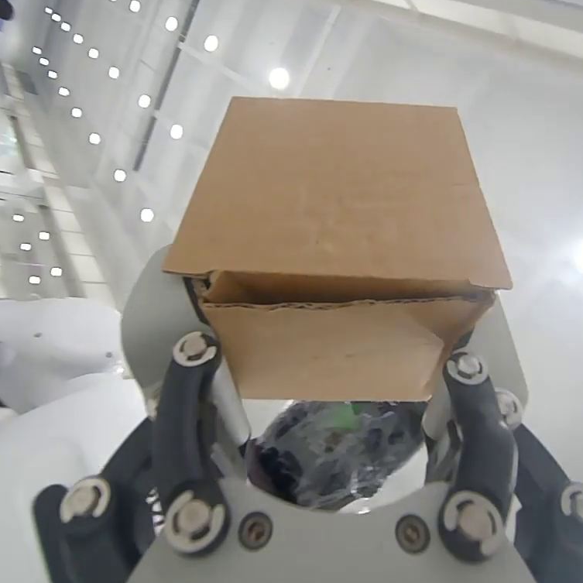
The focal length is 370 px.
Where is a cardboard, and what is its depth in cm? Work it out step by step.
Location: (337, 233)
Edge pixels: (172, 245), (502, 256)
Apparent size = √((502 - 172)² + (256 - 245)²) = 330 px
Real size ≈ 8.0 cm
Distance = focal length · real size / apparent size = 370 · 8.0 / 330 = 9.0 cm
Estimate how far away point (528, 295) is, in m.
4.220
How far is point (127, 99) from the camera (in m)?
6.601
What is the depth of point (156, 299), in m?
0.087
